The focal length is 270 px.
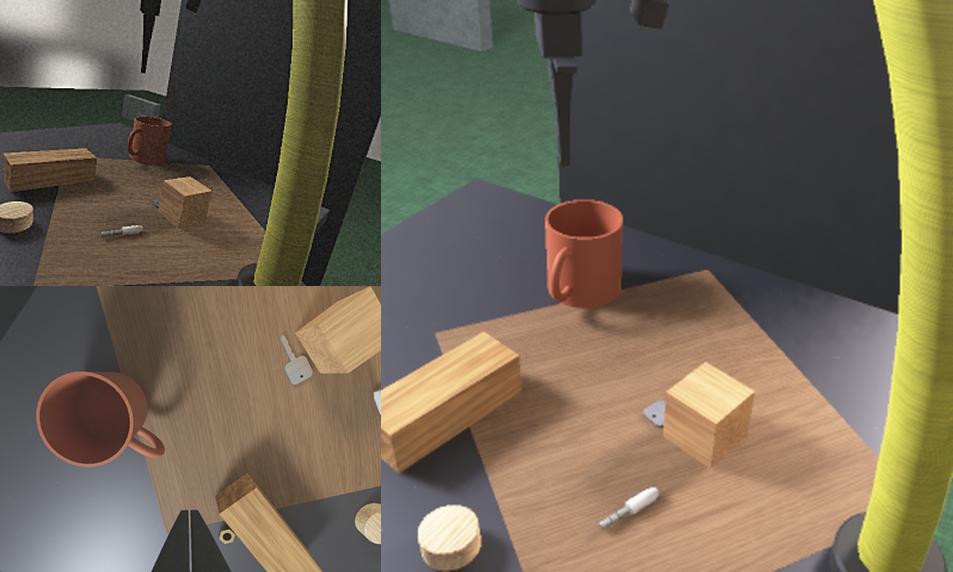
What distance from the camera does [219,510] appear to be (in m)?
0.33

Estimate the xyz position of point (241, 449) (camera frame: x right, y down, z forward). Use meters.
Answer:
(0.065, 0.027, 0.355)

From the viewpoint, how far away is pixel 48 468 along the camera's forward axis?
35.6 cm

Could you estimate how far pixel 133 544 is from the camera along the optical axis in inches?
14.96

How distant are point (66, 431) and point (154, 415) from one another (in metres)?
0.10

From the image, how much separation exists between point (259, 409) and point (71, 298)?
0.26 meters

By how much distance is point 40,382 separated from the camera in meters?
0.33

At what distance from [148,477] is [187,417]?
96 millimetres

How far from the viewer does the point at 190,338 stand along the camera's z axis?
0.33 m

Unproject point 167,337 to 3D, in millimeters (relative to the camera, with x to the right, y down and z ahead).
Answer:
(-27, -108, 325)

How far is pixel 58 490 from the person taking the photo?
36.2 cm

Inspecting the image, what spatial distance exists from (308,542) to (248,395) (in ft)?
0.74

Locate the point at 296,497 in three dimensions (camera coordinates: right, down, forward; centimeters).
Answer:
(14.1, 9.1, 36.9)

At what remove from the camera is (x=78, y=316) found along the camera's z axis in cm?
31.9

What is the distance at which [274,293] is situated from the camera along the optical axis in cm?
31.8

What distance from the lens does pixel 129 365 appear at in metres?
0.33
